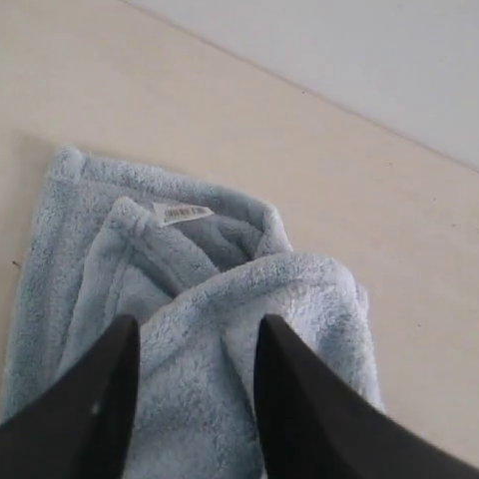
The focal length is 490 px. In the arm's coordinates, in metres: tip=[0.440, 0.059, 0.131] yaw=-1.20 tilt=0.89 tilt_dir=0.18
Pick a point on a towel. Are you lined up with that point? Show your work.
Towel: pixel (182, 253)
Going straight down, the gripper lands at: (132, 421)
Gap right in the picture ≈ 0.018 m
Gap up in the picture ≈ 0.082 m
Picture right, in the arm's axes = (cos(yaw), sin(yaw)) = (cos(-1.20), sin(-1.20)) = (0.362, -0.932)
Picture up, in the arm's axes = (-sin(yaw), cos(yaw)) = (0.932, 0.362)
Move = gap right × picture right + gap up × picture up = 0.018 × (0.362, -0.932) + 0.082 × (0.932, 0.362) = (0.083, 0.013) m
Goal = tip + move = (0.440, 0.059) + (0.083, 0.013) = (0.523, 0.072) m
Distance to move = √(0.083² + 0.013²) = 0.084 m
Lined up (within 0.02 m)? 0.084 ≥ 0.02, so no
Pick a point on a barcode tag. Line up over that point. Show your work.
Barcode tag: pixel (169, 215)
Going straight down, the gripper lands at: (132, 421)
Gap right in the picture ≈ 0.011 m
Gap up in the picture ≈ 0.112 m
Picture right, in the arm's axes = (cos(yaw), sin(yaw)) = (cos(-1.20), sin(-1.20)) = (0.362, -0.932)
Picture up, in the arm's axes = (-sin(yaw), cos(yaw)) = (0.932, 0.362)
Move = gap right × picture right + gap up × picture up = 0.011 × (0.362, -0.932) + 0.112 × (0.932, 0.362) = (0.108, 0.030) m
Goal = tip + move = (0.440, 0.059) + (0.108, 0.030) = (0.548, 0.089) m
Distance to move = √(0.108² + 0.030²) = 0.112 m
Lined up to begin with (within 0.02 m)? 0.112 ≥ 0.02, so no
